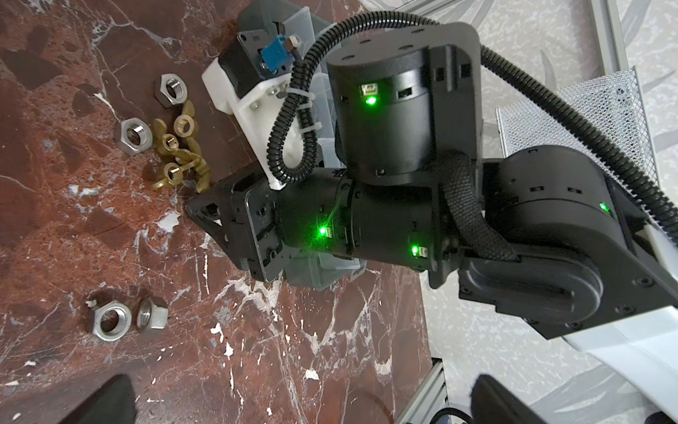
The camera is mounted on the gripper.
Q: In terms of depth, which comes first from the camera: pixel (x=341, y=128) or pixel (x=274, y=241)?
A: Pixel (x=341, y=128).
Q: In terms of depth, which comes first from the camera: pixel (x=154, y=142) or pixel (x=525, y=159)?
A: Pixel (x=525, y=159).
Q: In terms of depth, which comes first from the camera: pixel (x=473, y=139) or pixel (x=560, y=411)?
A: Pixel (x=473, y=139).
